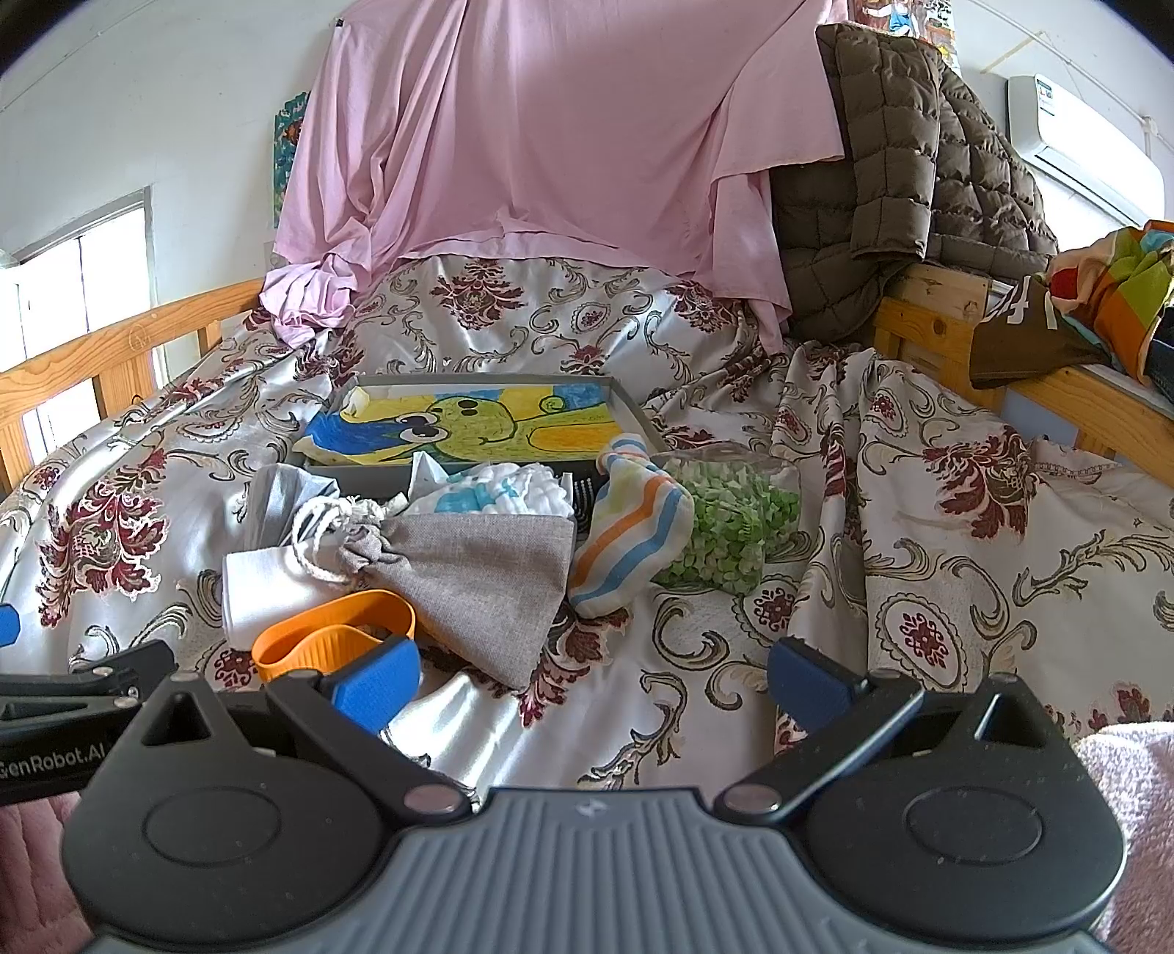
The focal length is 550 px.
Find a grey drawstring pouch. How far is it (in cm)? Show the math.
Location: (483, 581)
Edge pixels: (350, 528), (557, 610)
Size in the image = sqrt((557 - 350)^2 + (610 - 528)^2) = 223 px
Real size: about 13.6 cm
Depth = focal length * real size / size in the image = 550 * 13.6 / 223 = 33.5 cm
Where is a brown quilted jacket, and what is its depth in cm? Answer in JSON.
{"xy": [931, 180], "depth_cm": 59.9}
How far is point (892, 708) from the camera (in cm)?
7.2
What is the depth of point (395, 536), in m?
0.317
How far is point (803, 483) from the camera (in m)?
0.535
